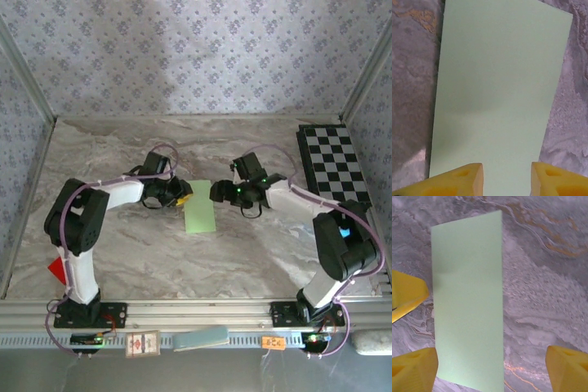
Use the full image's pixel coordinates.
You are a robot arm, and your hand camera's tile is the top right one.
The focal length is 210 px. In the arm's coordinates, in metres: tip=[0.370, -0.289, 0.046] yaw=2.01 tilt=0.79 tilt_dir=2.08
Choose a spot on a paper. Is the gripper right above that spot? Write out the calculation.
Paper: at (498, 99)
Going straight down, the gripper lands at: (465, 145)
Offset right in the image ≈ 0.022 m
Offset up in the image ≈ 0.019 m
Image right, in the arm's axes = (cos(yaw), sin(yaw)) = (cos(2.01), sin(2.01)) = (-0.425, 0.905)
Image up, in the arm's axes = (-sin(yaw), cos(yaw)) = (-0.905, -0.425)
Move = offset right · image right + offset up · image up = 0.022 · (-0.425, 0.905) + 0.019 · (-0.905, -0.425) = (-0.027, 0.012) m
New position = tip + move = (0.370, -0.289) + (-0.027, 0.012) = (0.343, -0.277) m
Length of the move = √((-0.027)² + 0.012²) = 0.030 m
Lined up (within 0.02 m)? 0.030 ≥ 0.02, so no
